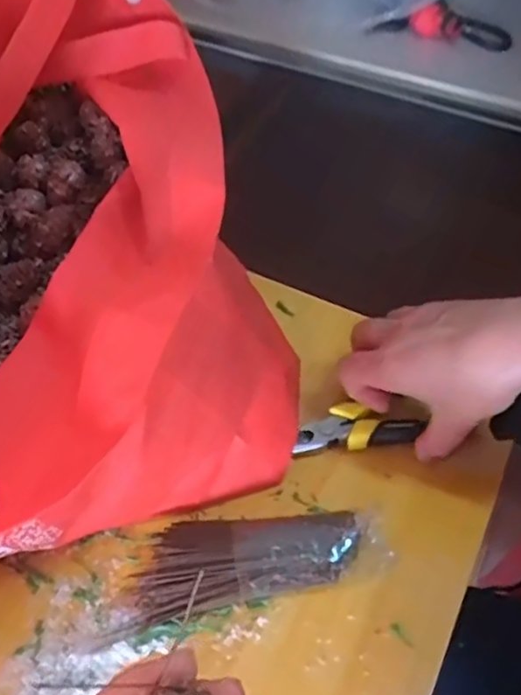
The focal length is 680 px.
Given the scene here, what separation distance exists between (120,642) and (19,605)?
60 mm

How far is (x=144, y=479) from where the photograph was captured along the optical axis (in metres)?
0.341

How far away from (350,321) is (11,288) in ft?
0.771

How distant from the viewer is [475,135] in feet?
1.973

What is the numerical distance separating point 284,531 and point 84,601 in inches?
4.56

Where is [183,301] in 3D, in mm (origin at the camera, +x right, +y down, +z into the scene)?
(-33, -19, 287)

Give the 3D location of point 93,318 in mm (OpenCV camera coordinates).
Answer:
(-71, -12, 284)

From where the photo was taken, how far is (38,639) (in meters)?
0.346

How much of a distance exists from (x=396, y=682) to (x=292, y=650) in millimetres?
55

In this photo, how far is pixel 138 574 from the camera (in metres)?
0.356

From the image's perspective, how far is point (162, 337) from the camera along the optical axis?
0.273 m

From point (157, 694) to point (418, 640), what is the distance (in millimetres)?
225

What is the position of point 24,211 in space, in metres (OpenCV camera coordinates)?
(-0.147, -0.084, 0.415)

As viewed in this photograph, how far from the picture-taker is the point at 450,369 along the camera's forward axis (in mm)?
373

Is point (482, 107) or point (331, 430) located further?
point (482, 107)

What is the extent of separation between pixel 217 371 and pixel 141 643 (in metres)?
0.148

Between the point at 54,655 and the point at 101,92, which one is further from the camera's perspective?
the point at 101,92

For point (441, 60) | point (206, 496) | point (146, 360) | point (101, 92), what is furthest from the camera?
point (441, 60)

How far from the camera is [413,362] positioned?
0.383m

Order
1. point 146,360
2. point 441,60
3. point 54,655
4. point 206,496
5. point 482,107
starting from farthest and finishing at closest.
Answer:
point 441,60
point 482,107
point 206,496
point 54,655
point 146,360

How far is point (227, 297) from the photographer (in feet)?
1.237

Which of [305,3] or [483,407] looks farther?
[305,3]

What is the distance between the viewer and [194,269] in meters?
0.304
